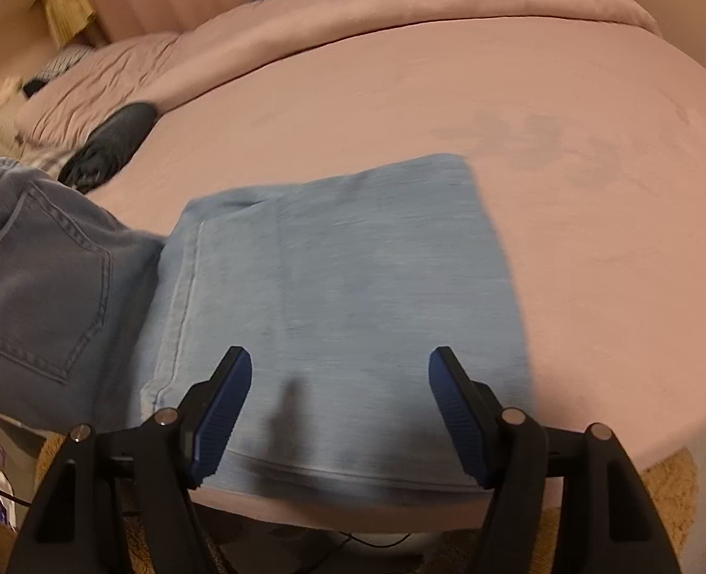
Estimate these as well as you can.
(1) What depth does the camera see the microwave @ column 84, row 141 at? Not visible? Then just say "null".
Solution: null
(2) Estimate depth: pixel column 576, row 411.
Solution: 10.8 cm.
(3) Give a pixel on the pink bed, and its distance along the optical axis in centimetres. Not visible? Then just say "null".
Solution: column 580, row 189, 16.3 cm
